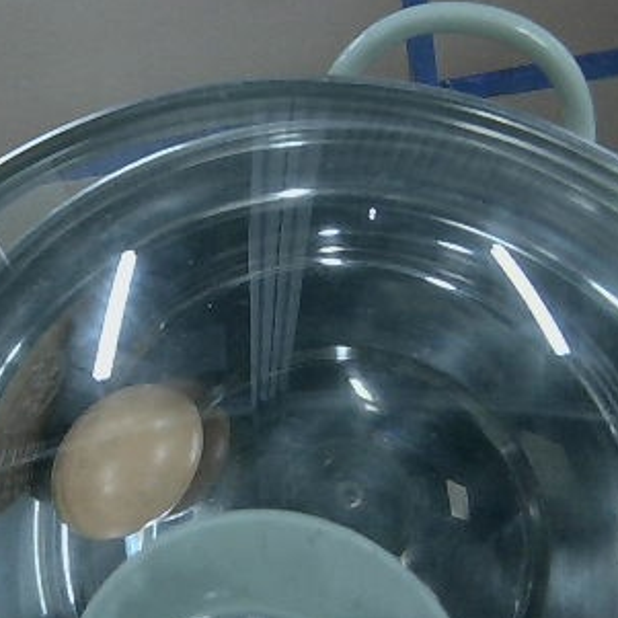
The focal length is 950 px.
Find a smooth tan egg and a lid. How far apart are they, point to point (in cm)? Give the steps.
Smooth tan egg: pixel (132, 454), depth: about 30.1 cm
Lid: pixel (401, 315), depth: about 26.7 cm
Gap in the image plane: about 8.9 cm
Depth gap = 30.1 - 26.7 = 3.4 cm
Distance = sqrt(gap in the image plane^2 + depth gap^2) = sqrt(8.9^2 + 3.4^2) = 9.5 cm
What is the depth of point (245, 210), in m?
0.239
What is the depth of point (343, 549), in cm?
16.1
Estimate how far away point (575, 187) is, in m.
0.213
